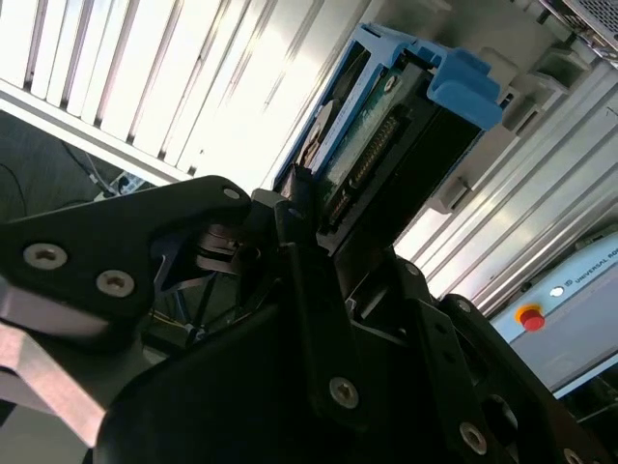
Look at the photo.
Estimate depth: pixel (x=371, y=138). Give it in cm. 11.9 cm
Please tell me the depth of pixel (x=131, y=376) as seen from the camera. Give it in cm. 6.6 cm
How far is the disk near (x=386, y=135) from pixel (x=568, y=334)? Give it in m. 0.606 m
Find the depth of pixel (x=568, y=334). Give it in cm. 56.2 cm
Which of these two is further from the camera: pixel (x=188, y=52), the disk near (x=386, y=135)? pixel (x=188, y=52)
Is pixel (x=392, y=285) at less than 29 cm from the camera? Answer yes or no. yes
